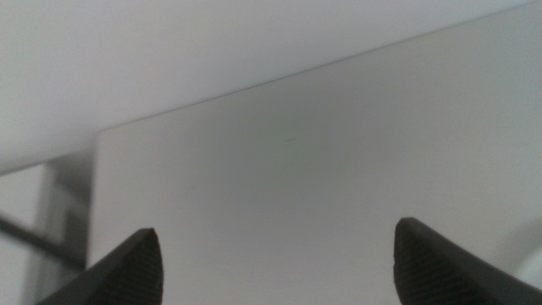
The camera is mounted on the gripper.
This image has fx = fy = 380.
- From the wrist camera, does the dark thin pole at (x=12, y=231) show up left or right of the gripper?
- Pretty sure it's left.
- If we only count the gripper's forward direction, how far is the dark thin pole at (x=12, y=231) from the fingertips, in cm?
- Something like 23.5 cm.
